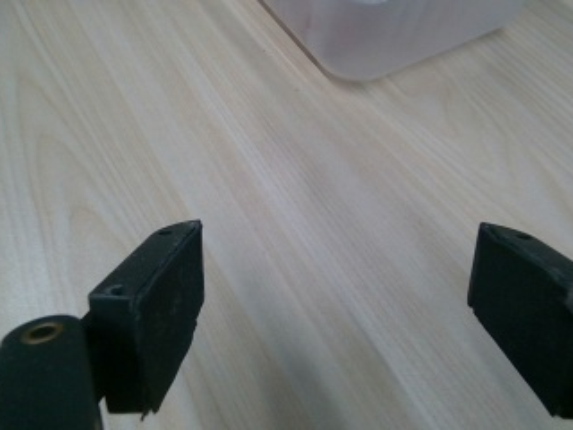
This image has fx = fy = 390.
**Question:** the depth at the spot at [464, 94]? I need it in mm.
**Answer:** 199 mm

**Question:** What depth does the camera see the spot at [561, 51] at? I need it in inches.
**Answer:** 8.7 in

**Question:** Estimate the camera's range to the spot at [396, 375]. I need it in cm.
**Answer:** 13.1 cm

